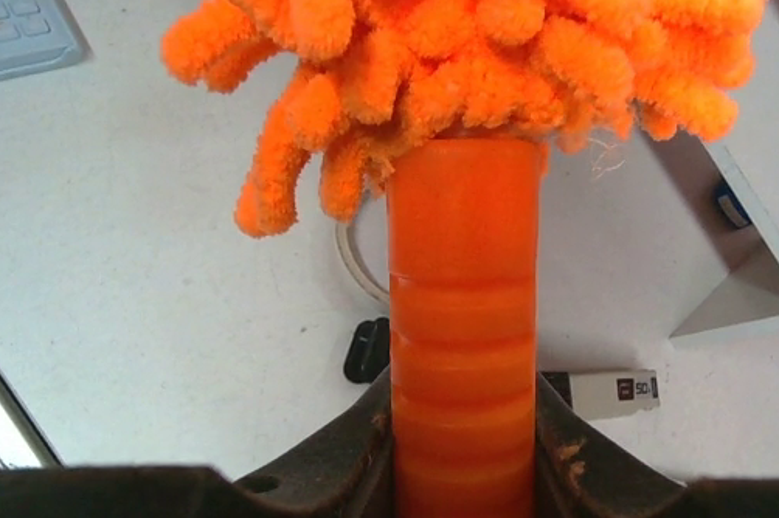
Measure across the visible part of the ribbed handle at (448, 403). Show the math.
Actual span: about 2.2 cm
Opposite edges: (392, 402), (533, 405)
Span in the image = sqrt((533 - 392)^2 + (405 - 402)^2) = 141 px
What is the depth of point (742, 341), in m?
0.469
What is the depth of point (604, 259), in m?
0.428
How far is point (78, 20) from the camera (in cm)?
31.4
